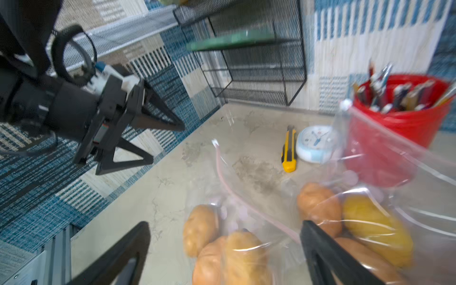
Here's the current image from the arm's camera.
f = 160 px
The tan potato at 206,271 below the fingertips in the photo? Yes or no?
Yes.
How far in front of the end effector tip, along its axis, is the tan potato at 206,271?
66 millimetres.
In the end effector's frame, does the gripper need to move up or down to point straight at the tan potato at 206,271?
Down.
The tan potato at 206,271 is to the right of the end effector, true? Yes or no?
No.
